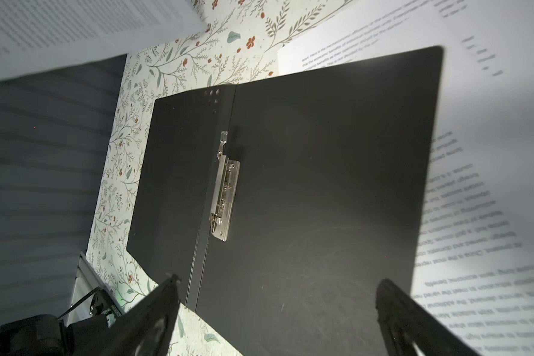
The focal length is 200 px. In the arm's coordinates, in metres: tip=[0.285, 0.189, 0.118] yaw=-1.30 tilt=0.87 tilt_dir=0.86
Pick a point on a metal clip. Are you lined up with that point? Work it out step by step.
Metal clip: at (229, 167)
Spot straight below the gripper: (342, 259)
Gap right in the picture ≈ -0.143 m
Gap up in the picture ≈ 0.100 m
Picture right, in the arm's axes = (cos(yaw), sin(yaw)) = (cos(-1.30), sin(-1.30)) = (0.267, -0.964)
Picture up, in the arm's axes = (-sin(yaw), cos(yaw)) = (0.964, 0.267)
Move = gap right * picture right + gap up * picture up = -0.143 * (0.267, -0.964) + 0.100 * (0.964, 0.267) = (0.058, 0.165) m
Target = tip + move = (0.285, 0.189) + (0.058, 0.165) = (0.343, 0.354) m
Distance to move = sqrt(0.058^2 + 0.165^2) = 0.175 m
Lined up (within 0.02 m)? 0.175 >= 0.02, so no
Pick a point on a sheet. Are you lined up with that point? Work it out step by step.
Sheet: at (493, 283)
Spot straight below the gripper: (342, 259)
Gap right in the picture ≈ 0.096 m
Gap up in the picture ≈ -0.007 m
Picture right, in the arm's axes = (cos(yaw), sin(yaw)) = (cos(-1.30), sin(-1.30)) = (0.267, -0.964)
Picture up, in the arm's axes = (-sin(yaw), cos(yaw)) = (0.964, 0.267)
Move = gap right * picture right + gap up * picture up = 0.096 * (0.267, -0.964) + (-0.007) * (0.964, 0.267) = (0.019, -0.094) m
Target = tip + move = (0.285, 0.189) + (0.019, -0.094) = (0.304, 0.095) m
Distance to move = sqrt(0.019^2 + (-0.094)^2) = 0.096 m
Lined up (within 0.02 m)? 0.096 >= 0.02, so no
